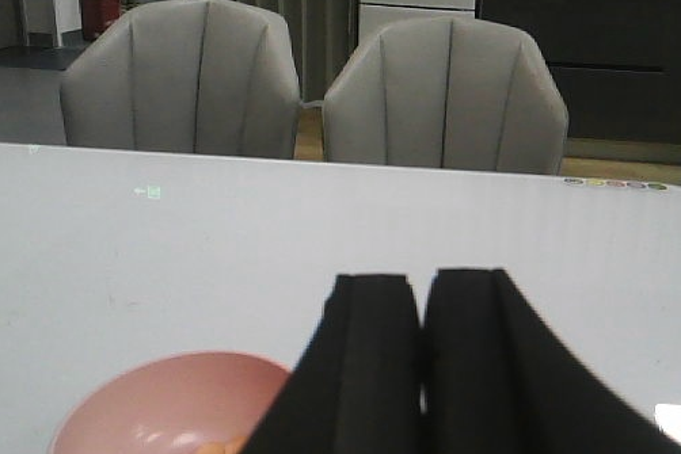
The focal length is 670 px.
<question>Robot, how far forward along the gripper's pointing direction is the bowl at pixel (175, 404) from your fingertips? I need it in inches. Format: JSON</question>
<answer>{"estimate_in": 8.6}</answer>
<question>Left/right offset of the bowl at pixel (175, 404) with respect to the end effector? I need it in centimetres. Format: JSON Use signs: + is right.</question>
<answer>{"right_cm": -14.0}</answer>
